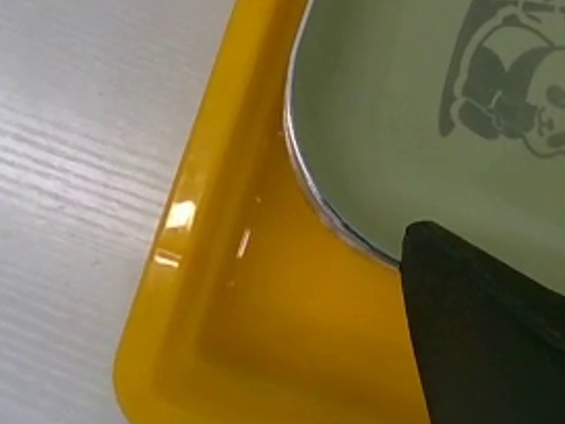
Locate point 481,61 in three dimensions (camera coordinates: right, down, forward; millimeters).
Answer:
(62, -48, 259)

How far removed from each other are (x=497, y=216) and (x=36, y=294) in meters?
0.156

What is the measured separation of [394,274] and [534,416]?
0.610ft

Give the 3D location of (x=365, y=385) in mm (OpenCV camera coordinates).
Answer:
(27, 57, 279)

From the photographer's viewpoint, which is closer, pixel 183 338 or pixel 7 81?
pixel 183 338

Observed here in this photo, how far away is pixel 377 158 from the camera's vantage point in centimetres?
25.2

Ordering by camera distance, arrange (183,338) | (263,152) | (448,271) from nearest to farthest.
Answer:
(448,271), (183,338), (263,152)

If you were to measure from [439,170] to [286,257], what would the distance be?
0.060 m

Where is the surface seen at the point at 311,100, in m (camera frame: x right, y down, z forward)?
(0.008, -0.032, 0.234)

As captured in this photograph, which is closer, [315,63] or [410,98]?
[315,63]

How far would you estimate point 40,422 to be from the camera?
0.916 feet

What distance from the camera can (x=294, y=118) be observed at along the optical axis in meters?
0.223

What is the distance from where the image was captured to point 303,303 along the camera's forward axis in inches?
11.07

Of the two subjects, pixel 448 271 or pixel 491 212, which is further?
pixel 491 212

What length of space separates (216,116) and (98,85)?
78 millimetres

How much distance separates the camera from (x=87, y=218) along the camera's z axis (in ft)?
0.928

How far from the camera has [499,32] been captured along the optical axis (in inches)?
10.23

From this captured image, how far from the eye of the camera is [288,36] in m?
0.240

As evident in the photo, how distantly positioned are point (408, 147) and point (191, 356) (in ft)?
0.314

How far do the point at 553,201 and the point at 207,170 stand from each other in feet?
0.352

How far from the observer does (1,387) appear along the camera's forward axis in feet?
0.916

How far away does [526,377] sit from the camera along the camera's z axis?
98 millimetres

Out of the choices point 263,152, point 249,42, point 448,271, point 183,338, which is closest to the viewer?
point 448,271
